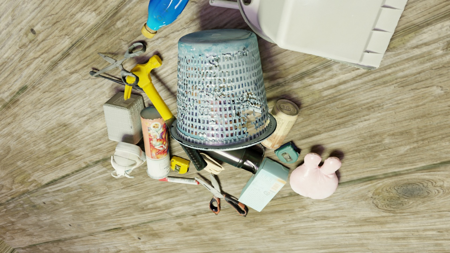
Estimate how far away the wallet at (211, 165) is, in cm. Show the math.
Opposite edges: (200, 153), (223, 170)
Actual size across the line of sight ≈ 8.2 cm
Size in pixels = √((223 - 200)² + (170 - 153)²) = 29 px
Focal length ≈ 320 px
Distance = focal length · actual size / size in pixels = 320 · 8.2 / 29 = 90.5 cm
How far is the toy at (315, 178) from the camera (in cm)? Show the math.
Opposite edges: (289, 179), (338, 179)
Actual size across the line of sight ≈ 12.3 cm
Size in pixels = 338 - 289 = 49 px
Distance = focal length · actual size / size in pixels = 320 · 12.3 / 49 = 80.3 cm
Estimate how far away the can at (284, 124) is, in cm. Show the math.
Opposite edges: (290, 100), (267, 147)
Actual size across the line of sight ≈ 12.3 cm
Size in pixels = √((290 - 267)² + (147 - 100)²) = 52 px
Distance = focal length · actual size / size in pixels = 320 · 12.3 / 52 = 75.7 cm
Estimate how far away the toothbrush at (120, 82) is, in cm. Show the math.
Opposite edges: (89, 72), (142, 89)
Actual size across the line of sight ≈ 14.9 cm
Size in pixels = √((142 - 89)² + (89 - 72)²) = 56 px
Distance = focal length · actual size / size in pixels = 320 · 14.9 / 56 = 85.1 cm
